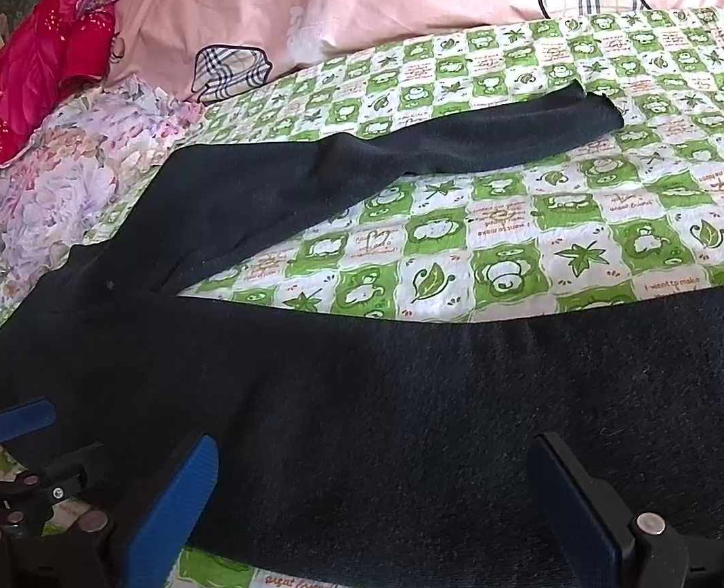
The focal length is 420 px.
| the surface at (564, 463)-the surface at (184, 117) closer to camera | the surface at (564, 463) |
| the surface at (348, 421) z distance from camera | 0.170 metres |
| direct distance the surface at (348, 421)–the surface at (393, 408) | 0.020 metres |
